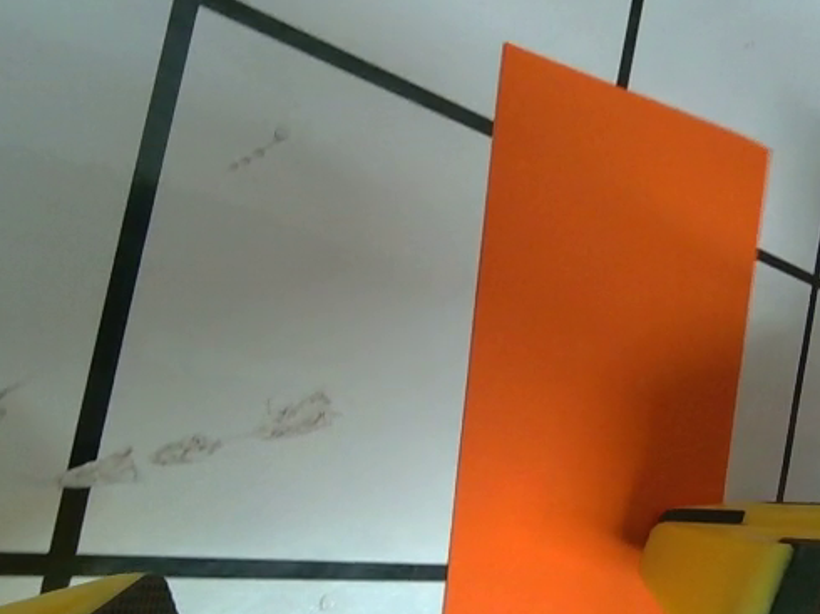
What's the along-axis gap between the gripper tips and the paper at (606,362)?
About 8.6 cm.
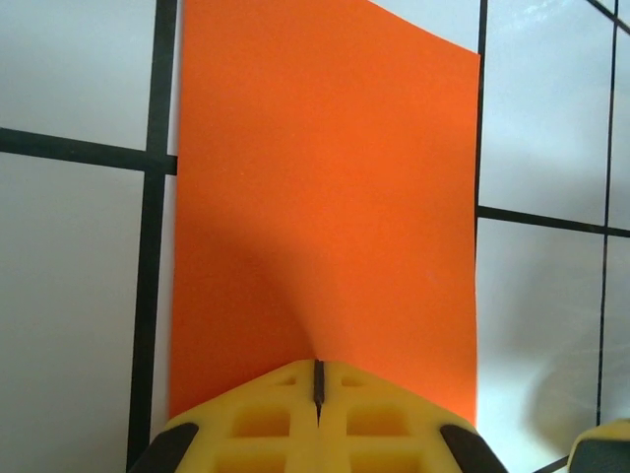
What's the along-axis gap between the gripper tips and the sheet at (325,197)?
About 2.3 cm.
